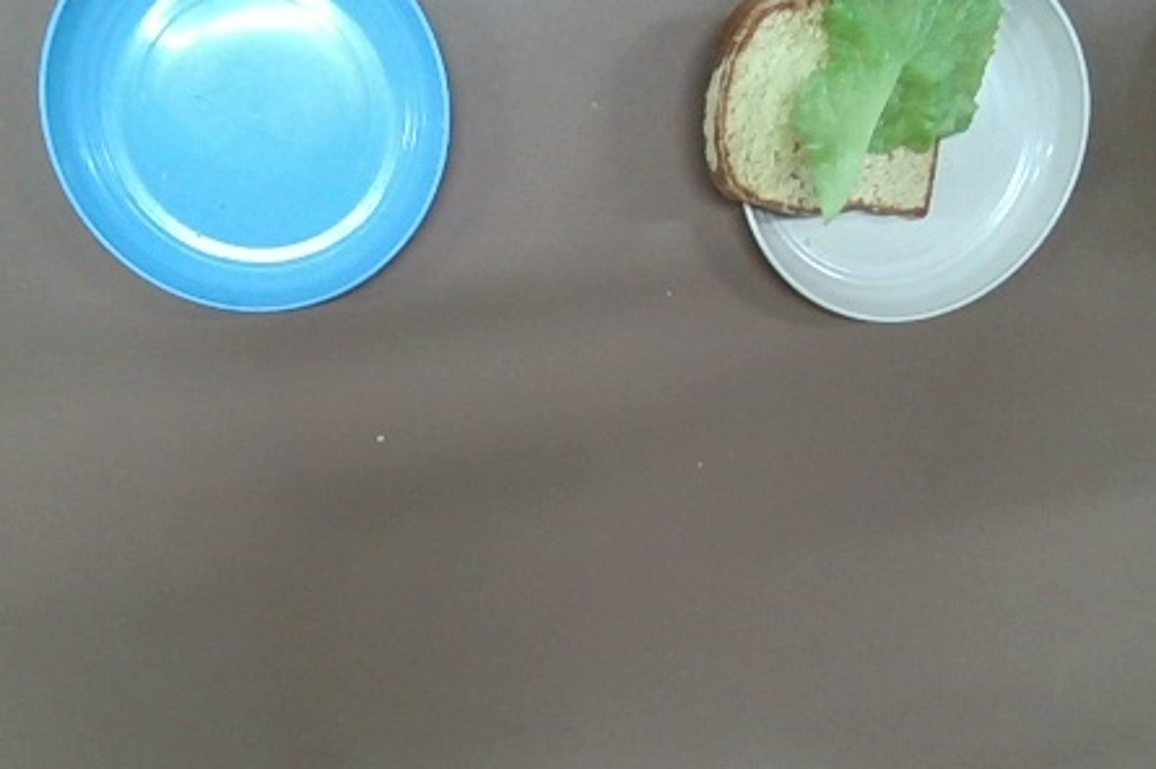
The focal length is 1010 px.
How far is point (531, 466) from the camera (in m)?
0.599
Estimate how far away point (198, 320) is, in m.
0.550
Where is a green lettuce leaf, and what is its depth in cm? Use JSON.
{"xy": [913, 11], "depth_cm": 48.2}
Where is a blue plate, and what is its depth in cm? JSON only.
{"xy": [245, 84], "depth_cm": 50.8}
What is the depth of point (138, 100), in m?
0.503
